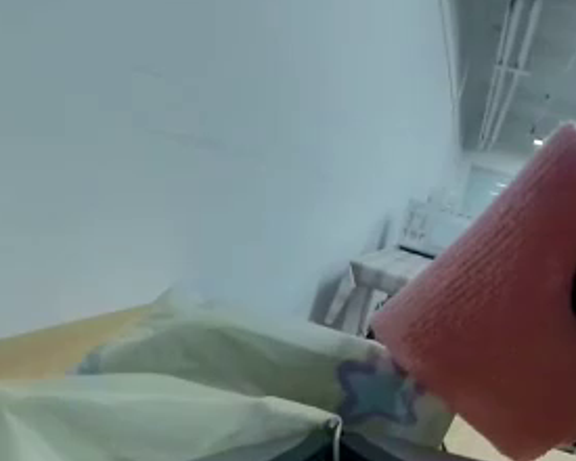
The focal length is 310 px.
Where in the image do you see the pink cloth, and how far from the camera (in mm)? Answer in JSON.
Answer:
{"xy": [512, 296], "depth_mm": 88}

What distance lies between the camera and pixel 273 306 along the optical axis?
2.513 ft

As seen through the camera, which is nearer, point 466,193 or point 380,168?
point 380,168

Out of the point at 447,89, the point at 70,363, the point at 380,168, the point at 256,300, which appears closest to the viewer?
the point at 70,363

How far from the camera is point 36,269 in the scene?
0.971 ft

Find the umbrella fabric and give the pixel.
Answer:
(189,422)

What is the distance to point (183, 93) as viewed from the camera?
41.4cm

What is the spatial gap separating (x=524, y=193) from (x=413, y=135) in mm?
1775

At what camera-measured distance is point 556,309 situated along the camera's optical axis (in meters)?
0.082

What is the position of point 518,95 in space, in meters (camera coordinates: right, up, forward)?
(3.478, 2.249, 4.066)

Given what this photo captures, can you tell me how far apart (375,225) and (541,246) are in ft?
4.587

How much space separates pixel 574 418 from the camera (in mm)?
81

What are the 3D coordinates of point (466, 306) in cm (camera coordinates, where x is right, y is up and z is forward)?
(6.1, -2.5, 9.6)

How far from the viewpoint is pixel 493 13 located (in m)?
2.451

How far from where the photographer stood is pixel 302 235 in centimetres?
81.3

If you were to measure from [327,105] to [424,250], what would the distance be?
3.089 feet

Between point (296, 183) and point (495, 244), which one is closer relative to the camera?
point (495, 244)

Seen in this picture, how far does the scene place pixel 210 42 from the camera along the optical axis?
0.425m

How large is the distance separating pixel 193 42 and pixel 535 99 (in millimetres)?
5580
